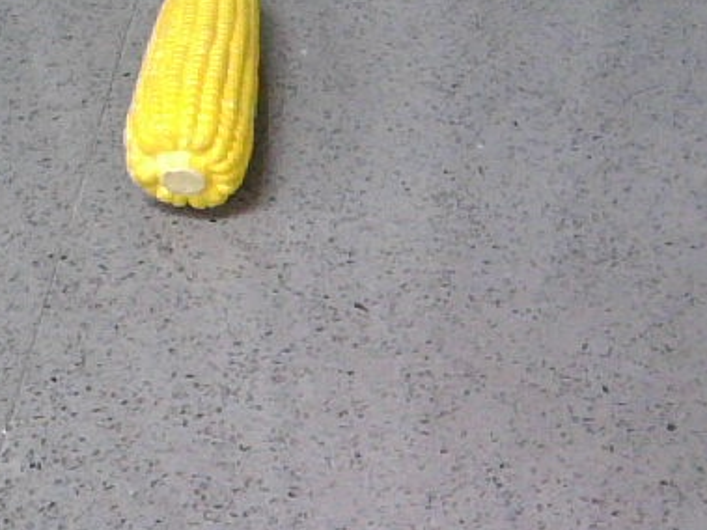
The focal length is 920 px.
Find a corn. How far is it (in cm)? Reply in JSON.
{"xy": [191, 122], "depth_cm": 36.7}
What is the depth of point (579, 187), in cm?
41.0
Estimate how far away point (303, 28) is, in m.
0.479
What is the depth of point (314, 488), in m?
0.314
